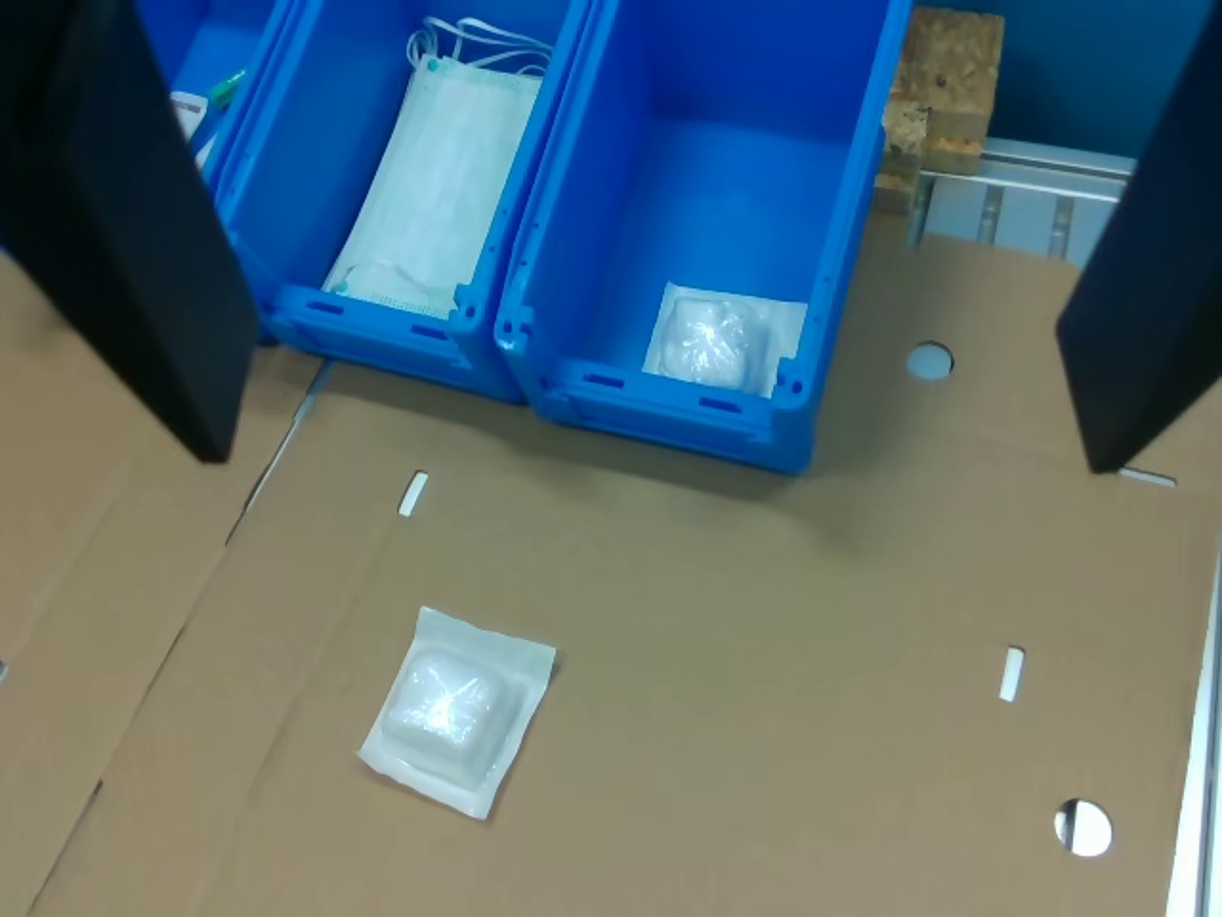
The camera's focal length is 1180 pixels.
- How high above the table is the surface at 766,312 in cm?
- 2.8 cm
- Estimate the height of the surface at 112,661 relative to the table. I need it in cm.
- 0.0 cm
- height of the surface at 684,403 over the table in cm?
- 6.0 cm
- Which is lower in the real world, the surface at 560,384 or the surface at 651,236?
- The surface at 651,236
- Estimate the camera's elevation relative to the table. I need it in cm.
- 55.1 cm
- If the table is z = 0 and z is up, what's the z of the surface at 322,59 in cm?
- 11.7 cm
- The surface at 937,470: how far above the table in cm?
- 0.0 cm
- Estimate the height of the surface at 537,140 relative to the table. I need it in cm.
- 13.1 cm
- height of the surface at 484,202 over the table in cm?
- 3.8 cm
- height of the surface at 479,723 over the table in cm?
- 2.6 cm
